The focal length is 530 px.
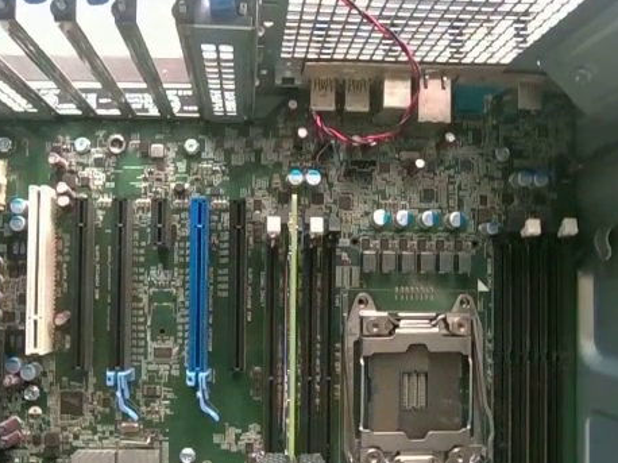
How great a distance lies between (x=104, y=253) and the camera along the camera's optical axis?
0.275 metres

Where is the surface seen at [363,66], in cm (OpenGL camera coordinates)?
(2.6, 8.0, -26.9)

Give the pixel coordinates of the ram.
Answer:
[293,321]

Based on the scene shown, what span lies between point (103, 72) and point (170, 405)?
0.548ft

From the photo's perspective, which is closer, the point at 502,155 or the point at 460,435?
the point at 460,435

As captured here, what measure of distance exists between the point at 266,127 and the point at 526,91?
0.446 ft

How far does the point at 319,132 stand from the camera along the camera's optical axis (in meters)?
0.289

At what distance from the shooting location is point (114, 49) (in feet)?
0.663

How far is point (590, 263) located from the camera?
29.7 cm

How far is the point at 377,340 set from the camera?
0.281 meters

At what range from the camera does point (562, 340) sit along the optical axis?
299 millimetres

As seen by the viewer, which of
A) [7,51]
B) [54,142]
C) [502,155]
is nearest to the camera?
[7,51]

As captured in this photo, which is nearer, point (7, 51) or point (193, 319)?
point (7, 51)

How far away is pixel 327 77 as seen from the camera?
0.913 ft

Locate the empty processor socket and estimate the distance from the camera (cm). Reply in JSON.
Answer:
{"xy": [414, 394], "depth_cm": 28.5}

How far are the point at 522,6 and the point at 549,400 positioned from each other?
200 millimetres

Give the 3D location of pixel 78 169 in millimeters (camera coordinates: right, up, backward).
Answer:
(-124, 33, -278)

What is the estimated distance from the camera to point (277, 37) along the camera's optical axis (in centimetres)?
23.7

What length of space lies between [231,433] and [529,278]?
0.183 metres
